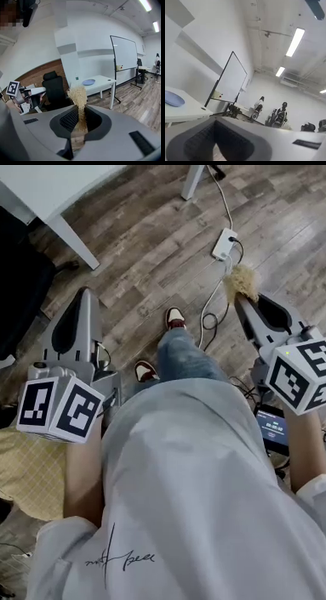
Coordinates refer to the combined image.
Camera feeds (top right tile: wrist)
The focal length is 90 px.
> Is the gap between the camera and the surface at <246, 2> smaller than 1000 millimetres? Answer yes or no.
no
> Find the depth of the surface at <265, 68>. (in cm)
530.3 centimetres
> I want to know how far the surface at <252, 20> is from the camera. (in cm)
244.8 centimetres
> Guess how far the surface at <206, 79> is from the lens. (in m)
1.835 metres
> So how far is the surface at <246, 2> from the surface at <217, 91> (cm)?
231.1 centimetres
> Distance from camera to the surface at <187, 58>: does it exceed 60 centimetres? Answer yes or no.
yes
